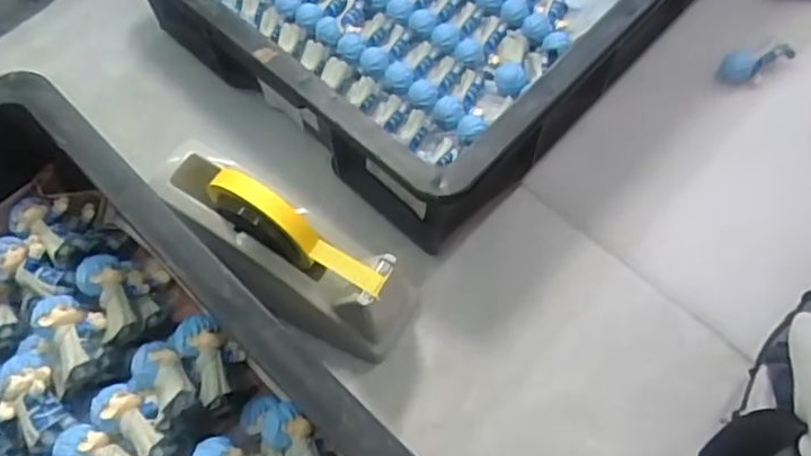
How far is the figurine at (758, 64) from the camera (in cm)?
61.2
